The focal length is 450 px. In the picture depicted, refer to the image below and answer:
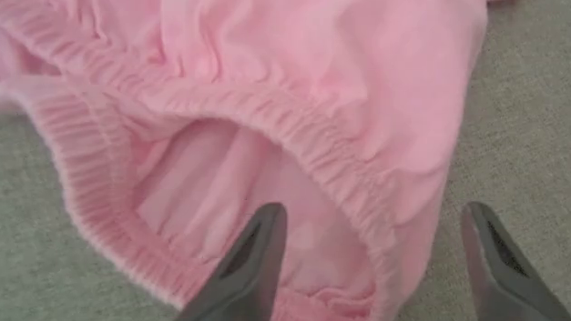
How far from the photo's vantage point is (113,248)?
132mm

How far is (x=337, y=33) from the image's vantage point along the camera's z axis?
5.05 inches

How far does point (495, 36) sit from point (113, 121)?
155 mm

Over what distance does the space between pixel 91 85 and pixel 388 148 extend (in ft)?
0.277

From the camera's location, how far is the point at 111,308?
134 mm

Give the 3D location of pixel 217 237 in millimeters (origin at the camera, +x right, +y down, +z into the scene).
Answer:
(-19, 22, 137)

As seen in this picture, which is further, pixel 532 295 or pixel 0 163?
pixel 0 163

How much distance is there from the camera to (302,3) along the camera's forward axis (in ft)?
0.454

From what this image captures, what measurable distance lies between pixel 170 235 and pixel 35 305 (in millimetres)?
36

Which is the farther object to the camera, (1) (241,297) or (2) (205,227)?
(2) (205,227)

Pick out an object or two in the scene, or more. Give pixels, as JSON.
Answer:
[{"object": "waistband", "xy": [348, 200]}]

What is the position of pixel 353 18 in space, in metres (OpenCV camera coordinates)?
(0.020, -0.042, 0.131)

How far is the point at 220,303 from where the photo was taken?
77 millimetres

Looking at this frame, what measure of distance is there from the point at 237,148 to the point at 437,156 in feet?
0.193

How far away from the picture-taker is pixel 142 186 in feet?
0.469

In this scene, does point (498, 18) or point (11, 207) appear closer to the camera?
point (11, 207)

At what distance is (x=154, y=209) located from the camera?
5.56 inches

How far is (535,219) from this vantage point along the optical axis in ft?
0.505
